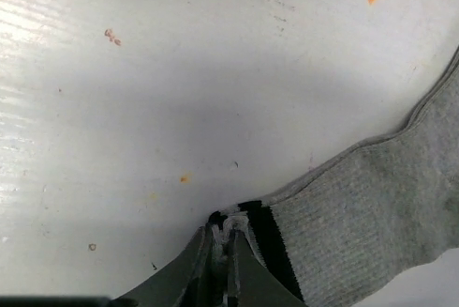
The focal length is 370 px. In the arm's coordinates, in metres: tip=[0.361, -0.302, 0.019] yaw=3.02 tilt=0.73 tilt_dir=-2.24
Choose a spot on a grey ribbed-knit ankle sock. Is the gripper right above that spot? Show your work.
Grey ribbed-knit ankle sock: pixel (408, 195)
Spot straight below the gripper: (215, 229)
Gap right in the picture ~ 0.101 m
Gap up in the picture ~ 0.006 m
Picture right, in the arm's axes = (cos(yaw), sin(yaw)) = (cos(3.02), sin(3.02)) = (-0.993, 0.121)
Picture up, in the arm's axes = (-sin(yaw), cos(yaw)) = (-0.121, -0.993)
Move = gap right * picture right + gap up * picture up = 0.101 * (-0.993, 0.121) + 0.006 * (-0.121, -0.993) = (-0.101, 0.006) m
Target = tip + move = (0.361, -0.302) + (-0.101, 0.006) = (0.260, -0.296) m
Length of the move = sqrt((-0.101)**2 + 0.006**2) = 0.101 m
Lined up (within 0.02 m)? 0.101 >= 0.02, so no
